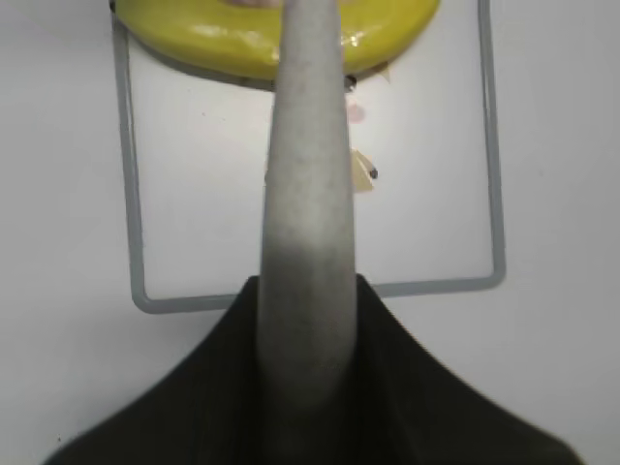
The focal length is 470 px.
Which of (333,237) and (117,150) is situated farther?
(117,150)

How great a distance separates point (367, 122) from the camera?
0.929 ft

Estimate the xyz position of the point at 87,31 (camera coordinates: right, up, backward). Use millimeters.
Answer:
(-129, 105, -275)

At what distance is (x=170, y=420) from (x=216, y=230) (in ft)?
0.714

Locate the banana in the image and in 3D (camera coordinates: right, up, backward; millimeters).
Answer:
(271, 39), at (-21, 91, -247)

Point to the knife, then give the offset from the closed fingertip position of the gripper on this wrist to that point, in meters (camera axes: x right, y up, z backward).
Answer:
[305,194], offset (0.000, 0.029, 0.035)

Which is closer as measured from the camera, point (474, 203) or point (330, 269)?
point (330, 269)

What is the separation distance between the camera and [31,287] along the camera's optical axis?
275 millimetres

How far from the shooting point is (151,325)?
280mm

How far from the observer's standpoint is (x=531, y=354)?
29.6 cm

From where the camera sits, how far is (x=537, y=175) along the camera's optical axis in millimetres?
295

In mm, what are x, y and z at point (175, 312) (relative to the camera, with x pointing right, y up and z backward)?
(-80, -58, -281)

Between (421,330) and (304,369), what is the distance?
8.85 inches

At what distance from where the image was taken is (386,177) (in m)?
0.284

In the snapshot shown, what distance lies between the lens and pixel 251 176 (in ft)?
0.914

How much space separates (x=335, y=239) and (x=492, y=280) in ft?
0.766

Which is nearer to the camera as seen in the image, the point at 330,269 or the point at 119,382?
the point at 330,269

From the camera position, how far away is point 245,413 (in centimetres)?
7.5

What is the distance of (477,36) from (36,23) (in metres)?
0.257
